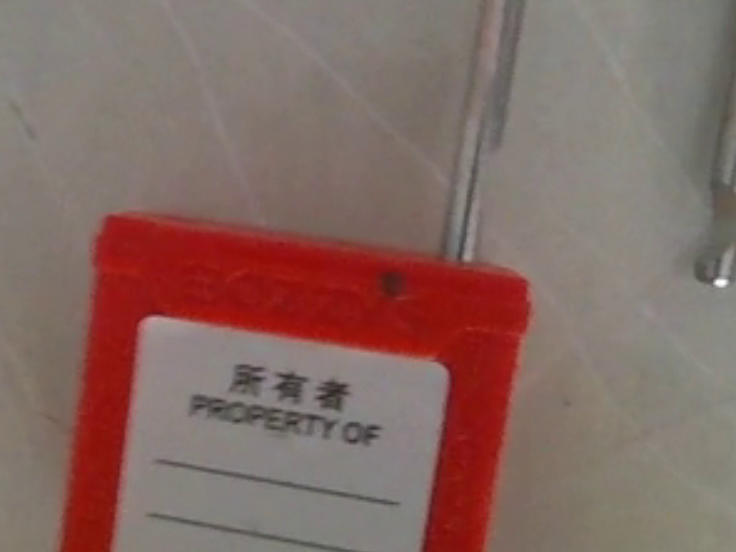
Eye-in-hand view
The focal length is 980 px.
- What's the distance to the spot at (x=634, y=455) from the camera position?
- Estimated at 108 mm.
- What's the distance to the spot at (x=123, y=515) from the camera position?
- Estimated at 87 mm.
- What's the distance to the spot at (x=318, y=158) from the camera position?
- Estimated at 104 mm.
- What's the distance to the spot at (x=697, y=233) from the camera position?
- Estimated at 106 mm.
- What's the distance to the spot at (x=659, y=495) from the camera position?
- Estimated at 109 mm.
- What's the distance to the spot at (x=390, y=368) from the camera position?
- Estimated at 86 mm.
